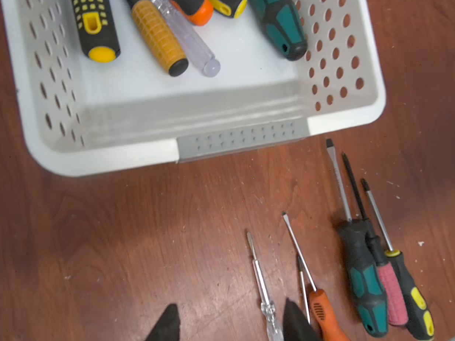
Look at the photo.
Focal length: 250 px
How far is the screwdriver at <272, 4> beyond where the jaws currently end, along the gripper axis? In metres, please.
0.187 metres.

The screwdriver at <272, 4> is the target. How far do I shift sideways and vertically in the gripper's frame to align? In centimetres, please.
Right by 3.6 centimetres, up by 11.0 centimetres.

